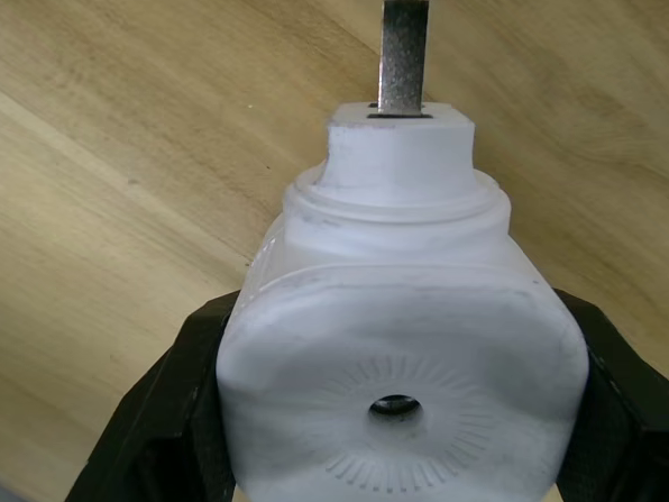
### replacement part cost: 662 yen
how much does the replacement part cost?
the replacement part costs 662 yen.

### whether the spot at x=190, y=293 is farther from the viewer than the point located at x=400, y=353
yes

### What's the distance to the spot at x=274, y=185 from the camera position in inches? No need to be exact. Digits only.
4

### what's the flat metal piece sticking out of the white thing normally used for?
it's normally pushed into a power outlet to make an electrical connection.

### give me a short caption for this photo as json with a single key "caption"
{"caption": "a white plug-like device with a metal prong between black gripper fingers, over a wood-grain surface"}

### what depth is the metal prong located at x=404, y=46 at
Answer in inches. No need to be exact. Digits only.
3

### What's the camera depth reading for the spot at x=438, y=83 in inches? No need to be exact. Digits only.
4

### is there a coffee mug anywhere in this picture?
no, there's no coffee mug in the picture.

